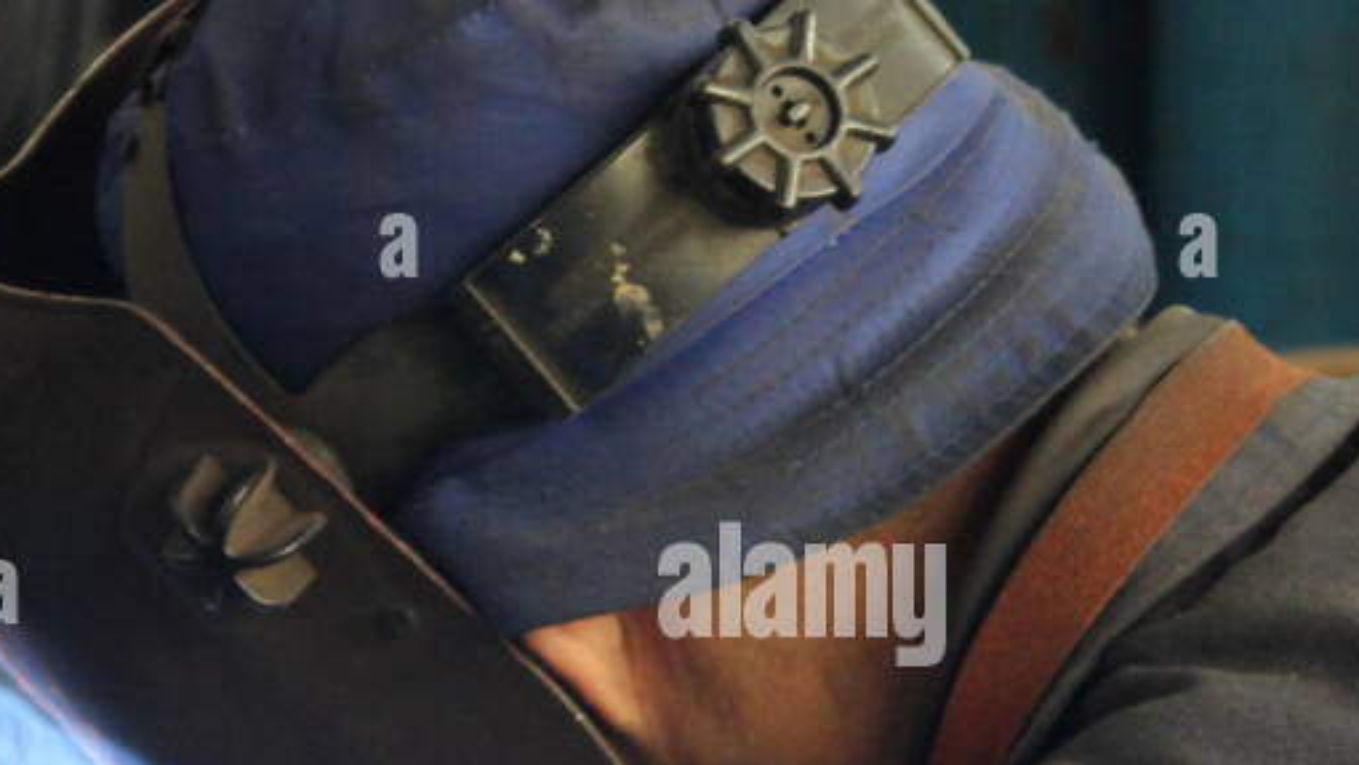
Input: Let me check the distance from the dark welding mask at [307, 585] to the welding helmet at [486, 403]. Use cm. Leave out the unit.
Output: 5.9
